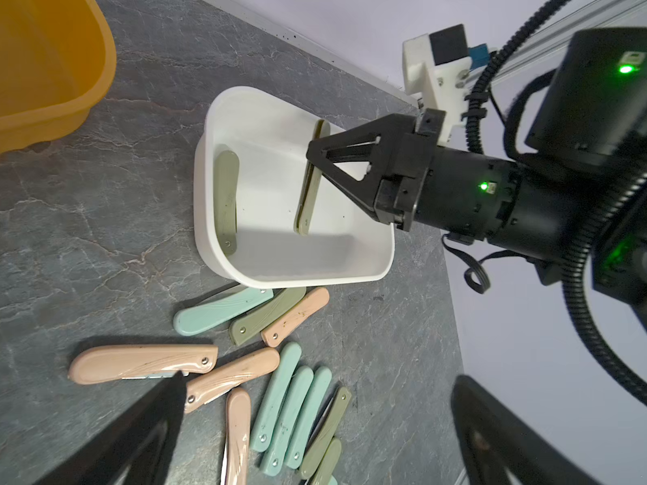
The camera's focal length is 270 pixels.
* **the yellow bin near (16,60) lateral offset from jaws:** 20.3 centimetres left
* **lateral correction for the white storage box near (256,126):** left
* **Camera frame vertical offset sign from the gripper's centerline for the white storage box:** up
